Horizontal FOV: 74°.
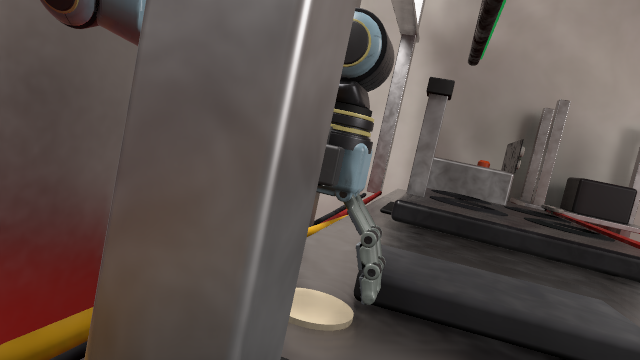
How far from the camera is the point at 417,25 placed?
2.26 meters

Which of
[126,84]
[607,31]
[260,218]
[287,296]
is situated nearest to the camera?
[260,218]

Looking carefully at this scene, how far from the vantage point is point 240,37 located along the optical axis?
134mm

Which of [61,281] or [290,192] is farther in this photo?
[61,281]

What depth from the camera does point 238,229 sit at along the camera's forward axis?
137 millimetres

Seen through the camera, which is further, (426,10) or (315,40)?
(426,10)

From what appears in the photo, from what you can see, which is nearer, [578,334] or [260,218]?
[260,218]

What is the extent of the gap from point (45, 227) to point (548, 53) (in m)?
3.05

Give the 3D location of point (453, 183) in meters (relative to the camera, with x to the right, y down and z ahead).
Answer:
(0.617, 0.016, 1.967)

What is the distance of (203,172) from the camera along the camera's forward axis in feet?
0.46

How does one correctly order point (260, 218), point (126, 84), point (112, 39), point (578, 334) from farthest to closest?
point (126, 84)
point (112, 39)
point (578, 334)
point (260, 218)

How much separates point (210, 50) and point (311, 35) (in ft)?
0.11

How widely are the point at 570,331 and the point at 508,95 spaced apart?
2805mm

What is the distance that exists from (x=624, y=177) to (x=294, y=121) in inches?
130.18

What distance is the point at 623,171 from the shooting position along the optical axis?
277.8 centimetres

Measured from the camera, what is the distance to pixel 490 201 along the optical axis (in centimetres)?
192.7

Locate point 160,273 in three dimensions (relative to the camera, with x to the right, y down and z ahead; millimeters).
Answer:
(-54, 32, 145)

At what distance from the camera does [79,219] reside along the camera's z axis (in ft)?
5.79

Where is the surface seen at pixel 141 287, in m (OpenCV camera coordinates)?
(-0.062, 0.037, 0.147)

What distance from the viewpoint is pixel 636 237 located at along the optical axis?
109.04 inches

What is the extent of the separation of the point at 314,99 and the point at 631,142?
130.14 inches

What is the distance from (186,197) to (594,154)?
3.27 m

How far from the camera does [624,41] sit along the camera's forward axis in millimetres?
2756
